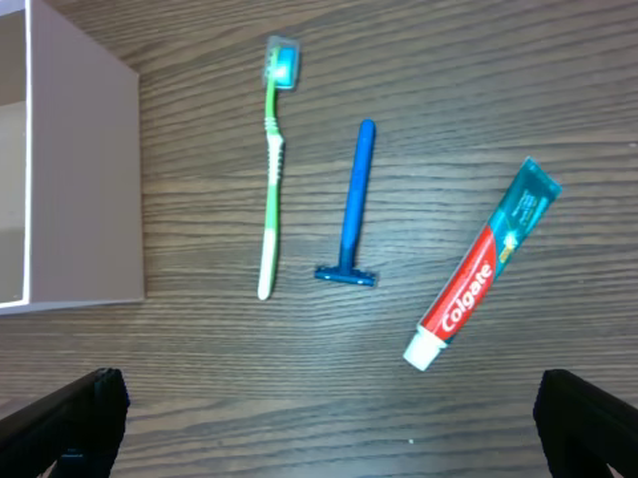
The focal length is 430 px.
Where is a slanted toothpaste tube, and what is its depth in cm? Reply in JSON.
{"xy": [533, 191], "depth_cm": 26.7}
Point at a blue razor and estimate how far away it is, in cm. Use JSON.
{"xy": [344, 272], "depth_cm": 28.8}
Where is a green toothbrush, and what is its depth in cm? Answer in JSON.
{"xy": [282, 57], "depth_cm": 31.5}
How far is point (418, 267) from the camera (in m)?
0.29
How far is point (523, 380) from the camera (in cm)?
26.5
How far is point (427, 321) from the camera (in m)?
0.26
